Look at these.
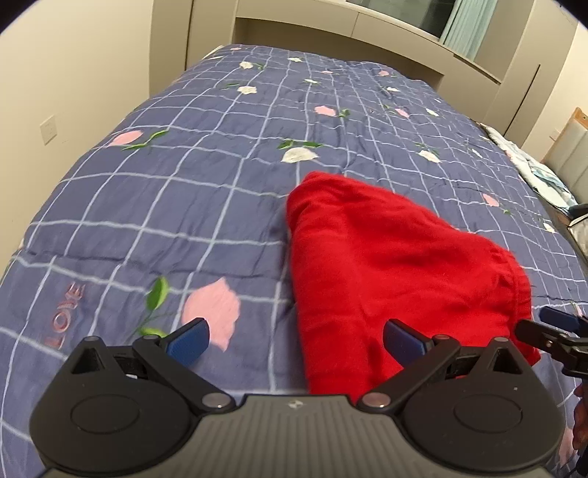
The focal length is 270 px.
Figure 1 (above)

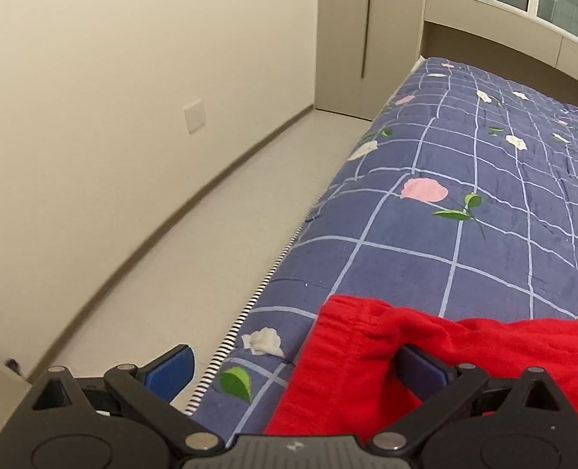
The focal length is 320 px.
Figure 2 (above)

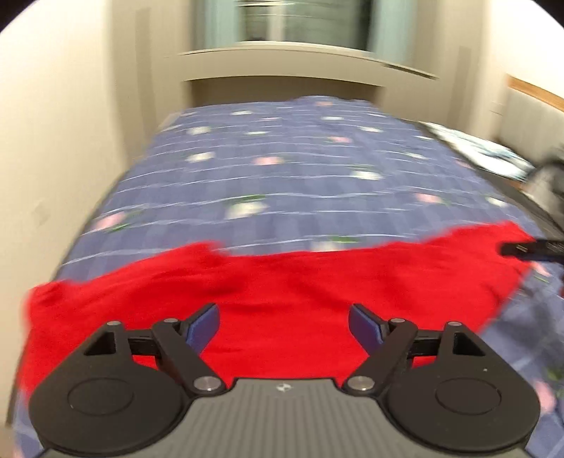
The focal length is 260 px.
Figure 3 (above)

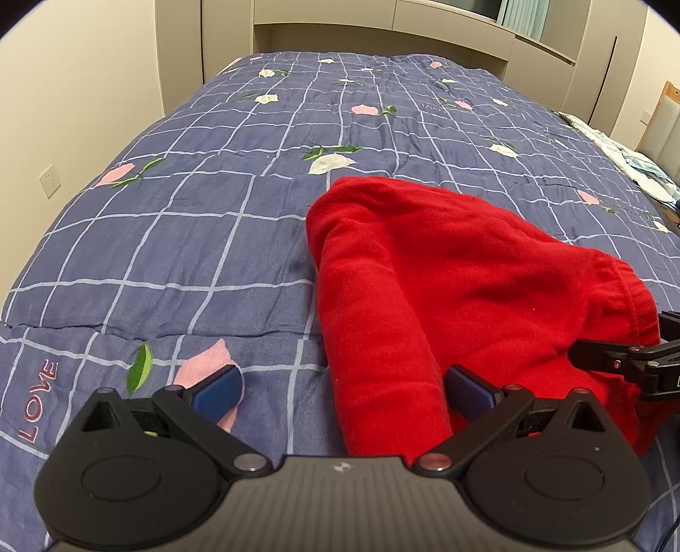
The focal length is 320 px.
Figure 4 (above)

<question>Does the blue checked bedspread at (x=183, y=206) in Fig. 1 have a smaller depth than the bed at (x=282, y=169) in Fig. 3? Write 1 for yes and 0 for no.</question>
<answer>1</answer>
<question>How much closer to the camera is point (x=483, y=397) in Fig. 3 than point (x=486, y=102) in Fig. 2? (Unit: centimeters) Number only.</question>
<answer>48.3</answer>
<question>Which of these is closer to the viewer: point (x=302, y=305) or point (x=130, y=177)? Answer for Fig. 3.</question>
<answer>point (x=302, y=305)</answer>
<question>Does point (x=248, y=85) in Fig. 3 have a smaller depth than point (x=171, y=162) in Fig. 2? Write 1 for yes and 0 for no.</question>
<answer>0</answer>
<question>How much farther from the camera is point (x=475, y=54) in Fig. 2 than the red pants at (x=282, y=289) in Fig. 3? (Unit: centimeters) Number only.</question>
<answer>104.7</answer>
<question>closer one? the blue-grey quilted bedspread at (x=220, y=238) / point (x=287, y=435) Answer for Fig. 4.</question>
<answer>point (x=287, y=435)</answer>
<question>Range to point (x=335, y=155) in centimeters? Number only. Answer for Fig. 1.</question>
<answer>35.4</answer>
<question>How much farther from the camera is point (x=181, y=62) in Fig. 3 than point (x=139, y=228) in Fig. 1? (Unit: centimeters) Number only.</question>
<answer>105.8</answer>
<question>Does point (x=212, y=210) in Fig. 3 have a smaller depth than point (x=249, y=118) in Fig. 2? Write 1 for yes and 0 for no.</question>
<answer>1</answer>
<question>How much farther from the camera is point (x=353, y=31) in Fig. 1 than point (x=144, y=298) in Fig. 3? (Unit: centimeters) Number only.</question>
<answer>92.8</answer>
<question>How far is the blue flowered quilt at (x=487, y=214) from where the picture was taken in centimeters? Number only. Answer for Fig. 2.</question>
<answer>24.2</answer>
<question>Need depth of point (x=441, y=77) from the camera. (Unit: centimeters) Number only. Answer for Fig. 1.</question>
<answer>133.1</answer>
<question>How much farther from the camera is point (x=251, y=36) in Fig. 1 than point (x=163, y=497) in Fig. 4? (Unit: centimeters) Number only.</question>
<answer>131.9</answer>
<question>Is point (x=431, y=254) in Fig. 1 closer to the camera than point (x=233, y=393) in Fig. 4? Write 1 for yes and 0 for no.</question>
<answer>0</answer>
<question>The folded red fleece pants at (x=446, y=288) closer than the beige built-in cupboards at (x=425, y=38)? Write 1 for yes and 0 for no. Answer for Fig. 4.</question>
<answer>1</answer>
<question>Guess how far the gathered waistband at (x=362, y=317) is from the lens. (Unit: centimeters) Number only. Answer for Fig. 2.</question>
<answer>13.3</answer>
